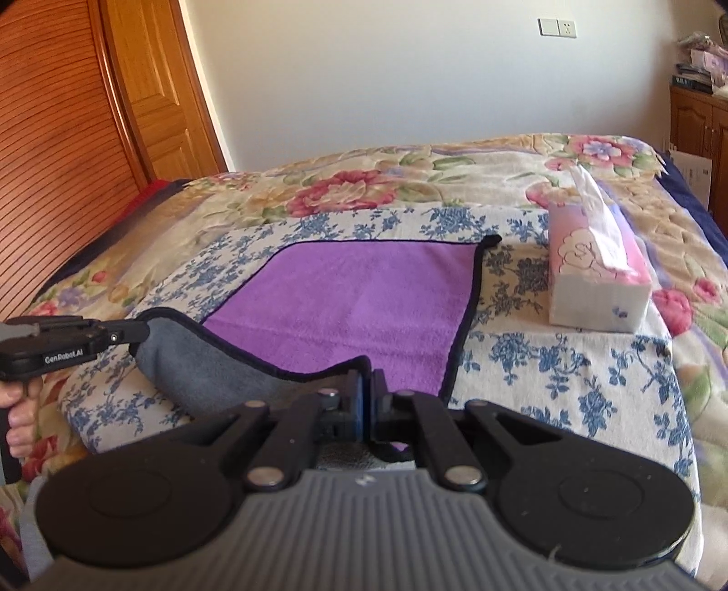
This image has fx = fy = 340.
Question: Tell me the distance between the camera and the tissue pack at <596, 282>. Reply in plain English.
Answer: Looking through the camera, the tissue pack at <596, 282> is about 0.219m away.

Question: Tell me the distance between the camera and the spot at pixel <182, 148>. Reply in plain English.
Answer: Looking through the camera, the spot at pixel <182, 148> is about 1.555m away.

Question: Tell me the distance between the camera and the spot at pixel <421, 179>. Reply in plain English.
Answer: Looking through the camera, the spot at pixel <421, 179> is about 0.692m away.

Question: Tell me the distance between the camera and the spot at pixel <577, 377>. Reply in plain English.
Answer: Looking through the camera, the spot at pixel <577, 377> is about 0.213m away.

